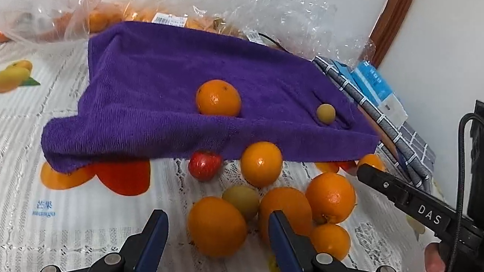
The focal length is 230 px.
Is the large orange near column 216, row 226 too wide to fit in a gripper that opens to 4.8 cm? (yes/no) No
I need the purple terry towel near column 147, row 70 at the small tan round fruit near column 243, row 198. Do I move it left or right in the picture? Right
Check this for me: is the small red fruit near column 204, row 164 narrower than 1 cm? (yes/no) No
Assuming the small red fruit near column 204, row 164 stays put, should the large orange near column 216, row 226 be carried down or up in the picture to reach it? Up
Along the camera's depth axis, is the small tan round fruit near column 243, row 198 closer or farther than the purple terry towel near column 147, row 70? Closer
If the purple terry towel near column 147, row 70 were pushed to the large orange near column 216, row 226, would it move closer to the viewer or farther from the viewer? Closer
As seen in the frame, should the purple terry towel near column 147, row 70 be carried up or down to reach the small tan round fruit near column 243, row 198? Down
